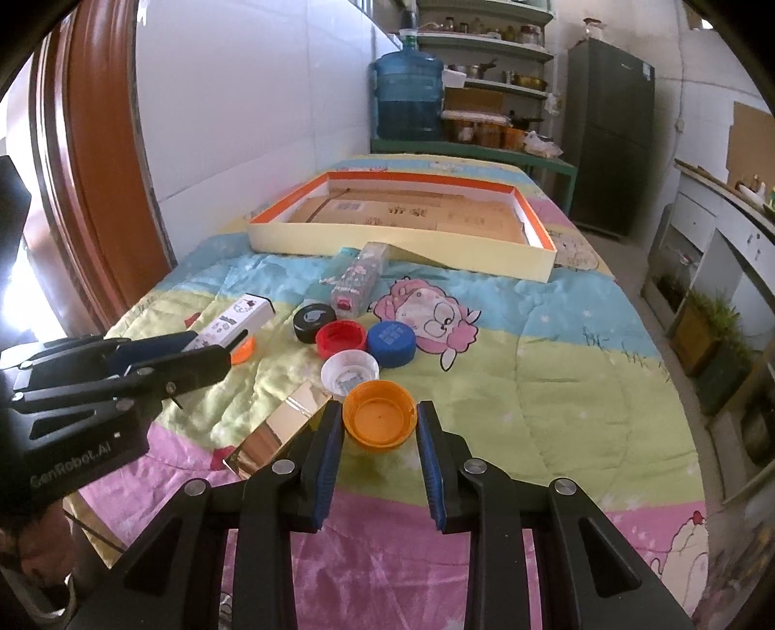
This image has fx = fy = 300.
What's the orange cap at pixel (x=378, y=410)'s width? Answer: Around 3.0 cm across.
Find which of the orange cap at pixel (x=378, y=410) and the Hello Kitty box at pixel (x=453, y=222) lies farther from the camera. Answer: The Hello Kitty box lies farther out.
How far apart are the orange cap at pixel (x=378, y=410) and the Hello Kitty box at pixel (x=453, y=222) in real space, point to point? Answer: Just about 26.9 cm.
